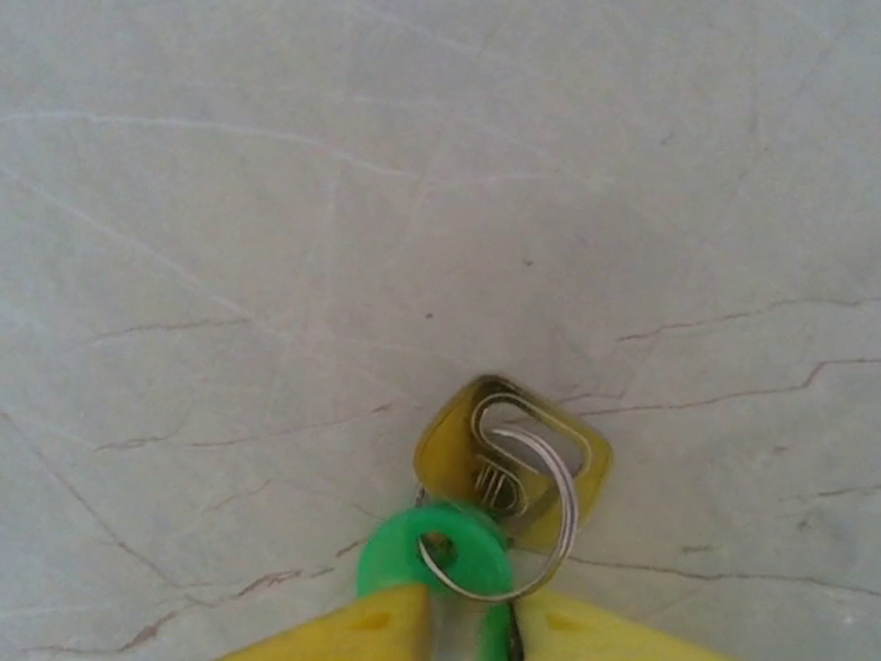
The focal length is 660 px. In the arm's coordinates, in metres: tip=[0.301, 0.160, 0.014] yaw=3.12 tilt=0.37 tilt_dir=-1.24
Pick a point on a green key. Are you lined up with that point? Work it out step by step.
Green key: pixel (390, 558)
Spot straight below the gripper: (469, 611)
Gap right in the image ≈ -0.010 m
Gap up in the image ≈ 0.009 m
Image right, in the arm's axes = (cos(yaw), sin(yaw)) = (cos(3.12), sin(3.12)) = (-1.000, 0.022)
Image up, in the arm's axes = (-sin(yaw), cos(yaw)) = (-0.022, -1.000)
Move = gap right × image right + gap up × image up = -0.010 × (-1.000, 0.022) + 0.009 × (-0.022, -1.000) = (0.010, -0.009) m
Goal = tip + move = (0.301, 0.160) + (0.010, -0.009) = (0.311, 0.151) m
Distance to move = √(0.010² + (-0.009)²) = 0.013 m
Lined up (within 0.02 m)? 0.013 < 0.02, so yes
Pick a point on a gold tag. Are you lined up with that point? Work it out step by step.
Gold tag: pixel (452, 442)
Spot straight below the gripper: (469, 611)
Gap right in the image ≈ -0.002 m
Gap up in the image ≈ 0.025 m
Image right, in the arm's axes = (cos(yaw), sin(yaw)) = (cos(3.12), sin(3.12)) = (-1.000, 0.022)
Image up, in the arm's axes = (-sin(yaw), cos(yaw)) = (-0.022, -1.000)
Move = gap right × image right + gap up × image up = -0.002 × (-1.000, 0.022) + 0.025 × (-0.022, -1.000) = (0.001, -0.025) m
Goal = tip + move = (0.301, 0.160) + (0.001, -0.025) = (0.302, 0.135) m
Distance to move = √(0.001² + (-0.025)²) = 0.025 m
Lined up (within 0.02 m)? 0.025 ≥ 0.02, so no
